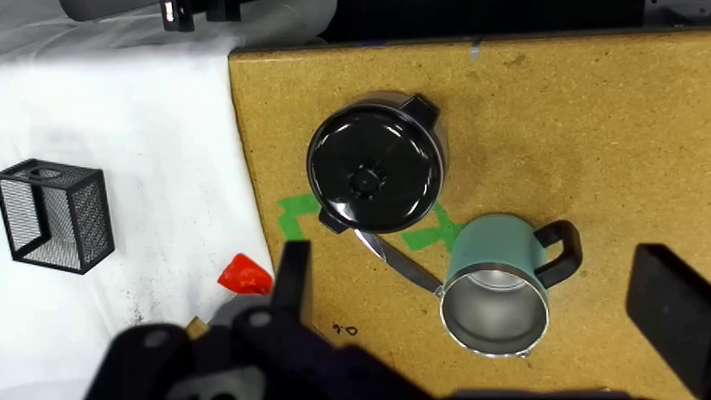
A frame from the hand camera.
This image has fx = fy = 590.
depth of the knife at pixel <408, 267> (cm): 62
depth of the spot at <480, 292> (cm): 56
depth of the spot at <172, 158> (cm): 66
depth of the spot at <554, 227> (cm): 53
depth of the spot at <311, 239> (cm): 65
depth of the spot at <534, 236> (cm): 54
